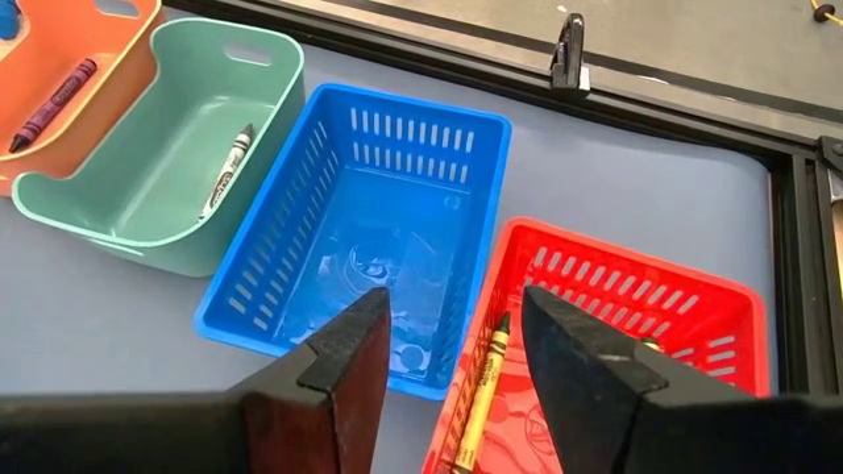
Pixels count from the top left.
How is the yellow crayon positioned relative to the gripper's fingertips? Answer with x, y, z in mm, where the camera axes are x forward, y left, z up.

[99, -22, -54]

